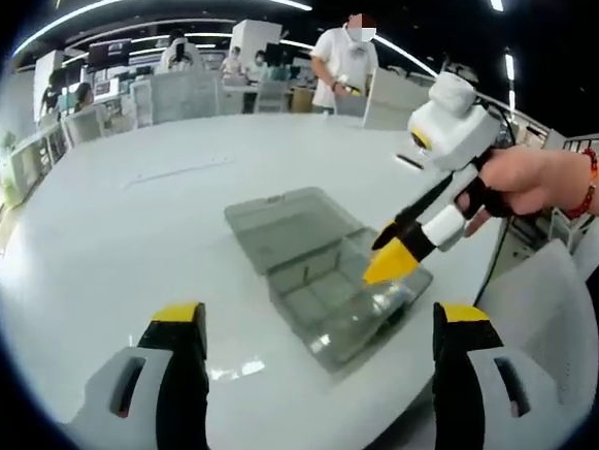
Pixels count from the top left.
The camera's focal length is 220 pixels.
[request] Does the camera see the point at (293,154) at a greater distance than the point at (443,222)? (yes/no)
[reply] yes
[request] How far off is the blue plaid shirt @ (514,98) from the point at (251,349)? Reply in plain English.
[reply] I can't spot any blue plaid shirt.
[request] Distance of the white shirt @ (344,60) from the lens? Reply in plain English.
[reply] Maybe 1217 mm.
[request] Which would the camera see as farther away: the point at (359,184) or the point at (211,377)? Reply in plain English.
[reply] Farther: the point at (359,184)
